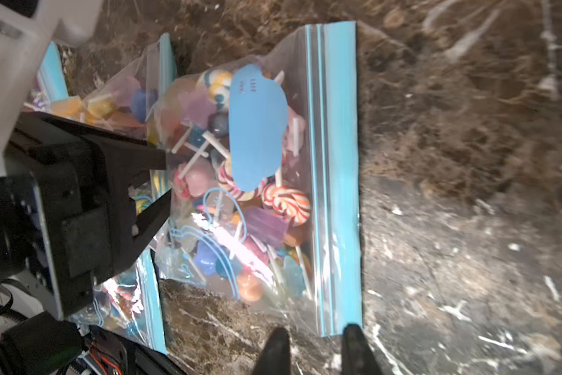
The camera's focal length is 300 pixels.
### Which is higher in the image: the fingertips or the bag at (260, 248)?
The bag at (260, 248).

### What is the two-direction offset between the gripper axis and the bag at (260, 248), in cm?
Left by 3.2 cm, down by 2.3 cm.

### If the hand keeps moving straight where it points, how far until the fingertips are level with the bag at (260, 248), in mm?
70 mm.

